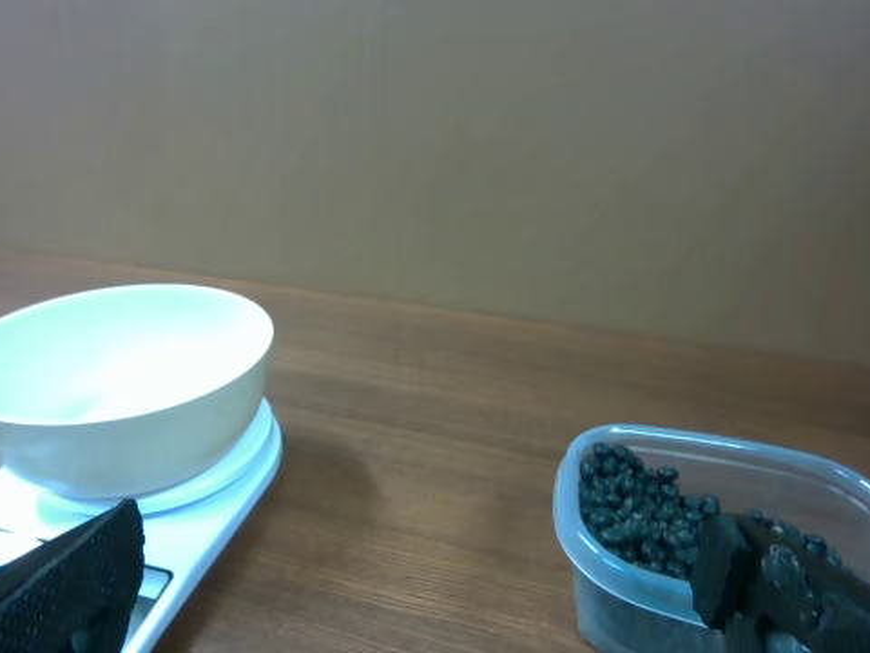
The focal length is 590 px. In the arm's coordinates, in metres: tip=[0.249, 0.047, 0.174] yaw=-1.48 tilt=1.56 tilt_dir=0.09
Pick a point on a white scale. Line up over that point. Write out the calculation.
White scale: at (9, 516)
Where the gripper would land: below the picture
Offset right in the picture ~ -0.218 m
Offset up in the picture ~ 0.166 m
Picture right, in the arm's axes = (cos(yaw), sin(yaw)) = (cos(-1.48), sin(-1.48)) = (0.091, -0.996)
Picture up, in the arm's axes = (-sin(yaw), cos(yaw)) = (0.996, 0.091)
Move = offset right * picture right + offset up * picture up = -0.218 * (0.091, -0.996) + 0.166 * (0.996, 0.091) = (0.145, 0.232) m
Target = tip + move = (0.249, 0.047) + (0.145, 0.232) = (0.394, 0.279) m
Length of the move = sqrt(0.145**2 + 0.232**2) = 0.274 m
Already lined up (within 0.02 m)? 0.274 >= 0.02, so no
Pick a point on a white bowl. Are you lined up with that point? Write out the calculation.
White bowl: at (102, 387)
Where the gripper would land: below the picture
Offset right in the picture ~ -0.212 m
Offset up in the picture ~ 0.262 m
Picture right, in the arm's axes = (cos(yaw), sin(yaw)) = (cos(-1.48), sin(-1.48)) = (0.091, -0.996)
Picture up, in the arm's axes = (-sin(yaw), cos(yaw)) = (0.996, 0.091)
Move = offset right * picture right + offset up * picture up = -0.212 * (0.091, -0.996) + 0.262 * (0.996, 0.091) = (0.242, 0.235) m
Target = tip + move = (0.249, 0.047) + (0.242, 0.235) = (0.491, 0.282) m
Length of the move = sqrt(0.242**2 + 0.235**2) = 0.337 m
Lined up (within 0.02 m)? 0.337 >= 0.02, so no
